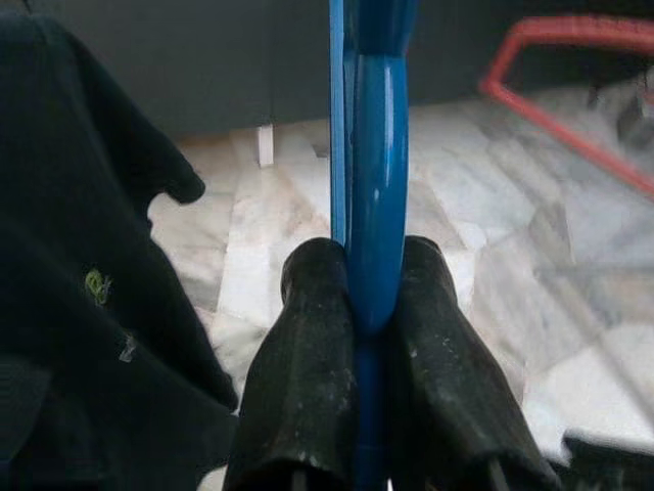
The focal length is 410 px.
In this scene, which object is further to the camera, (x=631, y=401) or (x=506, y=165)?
(x=506, y=165)

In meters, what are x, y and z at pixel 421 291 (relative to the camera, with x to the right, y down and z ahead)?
(0.017, 0.007, 0.071)

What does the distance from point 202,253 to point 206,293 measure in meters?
0.109

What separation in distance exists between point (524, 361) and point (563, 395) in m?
0.094

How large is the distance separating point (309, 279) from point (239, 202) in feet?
3.350

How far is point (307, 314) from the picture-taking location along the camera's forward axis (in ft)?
0.215

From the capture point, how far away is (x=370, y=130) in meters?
0.066

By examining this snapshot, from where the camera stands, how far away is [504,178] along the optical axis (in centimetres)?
120.6

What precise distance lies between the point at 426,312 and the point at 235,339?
2.718 ft

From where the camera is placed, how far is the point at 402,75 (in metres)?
0.067

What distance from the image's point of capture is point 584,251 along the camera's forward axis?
1059 millimetres

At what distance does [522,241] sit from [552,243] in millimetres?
80

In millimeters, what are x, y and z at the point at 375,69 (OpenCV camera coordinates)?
(8, -29, 65)

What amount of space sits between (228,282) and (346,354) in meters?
0.892

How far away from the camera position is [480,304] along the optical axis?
37.26 inches

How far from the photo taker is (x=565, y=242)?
3.516 ft

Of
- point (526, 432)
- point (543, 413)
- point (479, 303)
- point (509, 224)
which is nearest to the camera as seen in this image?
point (526, 432)

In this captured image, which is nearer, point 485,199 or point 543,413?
point 543,413

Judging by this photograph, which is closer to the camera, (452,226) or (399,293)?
(399,293)

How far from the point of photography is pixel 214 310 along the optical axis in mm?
881

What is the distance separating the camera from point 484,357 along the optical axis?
0.200 feet

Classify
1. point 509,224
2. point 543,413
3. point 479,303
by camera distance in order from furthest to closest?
point 509,224
point 479,303
point 543,413

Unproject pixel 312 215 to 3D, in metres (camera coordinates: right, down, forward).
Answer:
(-0.034, -0.088, 1.056)
